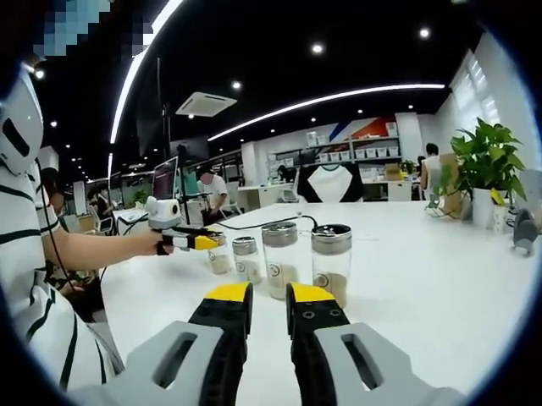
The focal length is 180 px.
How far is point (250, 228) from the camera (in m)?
0.72
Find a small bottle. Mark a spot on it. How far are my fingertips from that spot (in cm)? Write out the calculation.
Where the fingertips would meet: pixel (283, 276), depth ≈ 12.8 cm
Small bottle: pixel (246, 249), depth ≈ 30.7 cm
Forward = object depth - fingertip depth = 30.7 - 12.8 = 17.9 cm
Right of the fingertips ≈ -5.2 cm
Down from the fingertips ≈ 2.6 cm
Total distance = √(forward² + right² + down²) = √(17.9² + (-5.2)² + 2.6²) = 18.8 cm
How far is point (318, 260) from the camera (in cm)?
20.9
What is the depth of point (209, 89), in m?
2.50
